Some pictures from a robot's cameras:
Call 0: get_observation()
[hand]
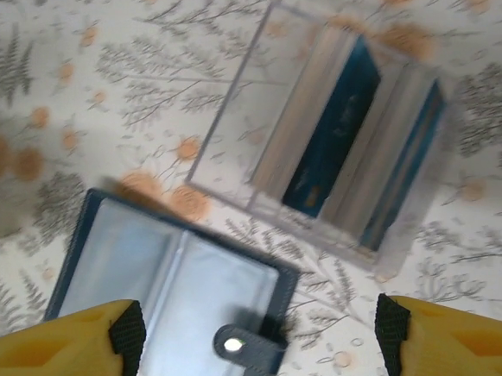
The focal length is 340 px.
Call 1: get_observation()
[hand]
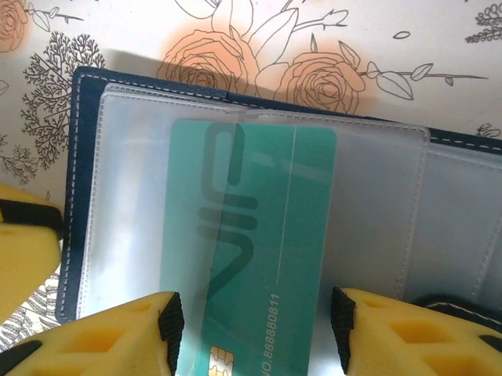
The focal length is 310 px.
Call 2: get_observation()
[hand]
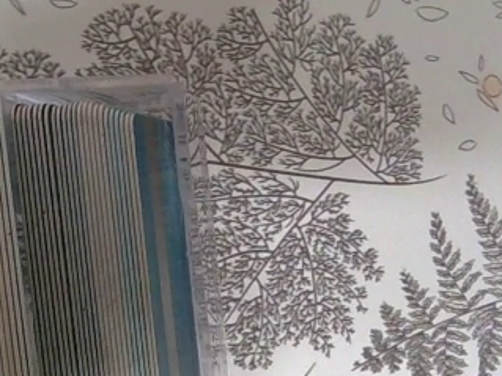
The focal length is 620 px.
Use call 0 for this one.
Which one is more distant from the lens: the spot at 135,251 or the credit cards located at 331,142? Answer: Measured from the camera, the farther of the spot at 135,251 and the credit cards located at 331,142 is the spot at 135,251.
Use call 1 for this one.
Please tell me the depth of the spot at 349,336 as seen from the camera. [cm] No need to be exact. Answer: From where the picture was taken, the spot at 349,336 is about 8 cm away.
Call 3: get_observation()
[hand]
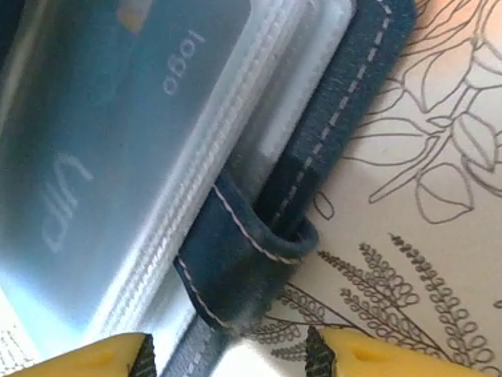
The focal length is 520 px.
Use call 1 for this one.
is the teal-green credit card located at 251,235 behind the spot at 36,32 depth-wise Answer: No
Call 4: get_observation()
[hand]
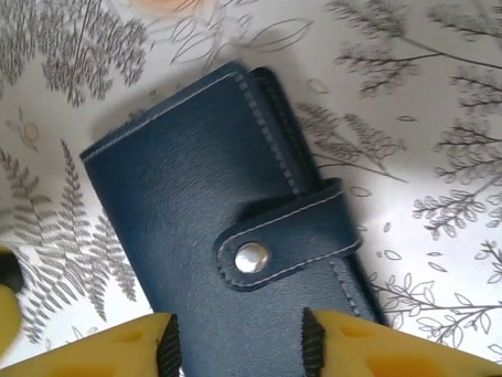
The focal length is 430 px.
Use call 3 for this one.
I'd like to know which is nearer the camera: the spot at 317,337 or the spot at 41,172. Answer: Out of the spot at 317,337 and the spot at 41,172, closest to the camera is the spot at 317,337.
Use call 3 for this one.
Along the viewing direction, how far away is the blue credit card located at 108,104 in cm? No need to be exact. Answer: The blue credit card located at 108,104 has a depth from the camera of 10 cm.
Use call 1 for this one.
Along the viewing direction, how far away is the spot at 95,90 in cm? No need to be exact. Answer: The camera is separated from the spot at 95,90 by 11 cm.
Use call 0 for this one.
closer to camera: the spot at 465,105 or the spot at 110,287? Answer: Of the spot at 110,287 and the spot at 465,105, the one nearer the lens is the spot at 465,105.
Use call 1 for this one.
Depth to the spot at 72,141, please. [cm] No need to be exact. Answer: Along the camera's viewing axis, the spot at 72,141 is 12 cm out.
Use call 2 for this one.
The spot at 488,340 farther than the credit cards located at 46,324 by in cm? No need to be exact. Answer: Seen from the camera, the spot at 488,340 lies further off than the credit cards located at 46,324 by about 12 cm.
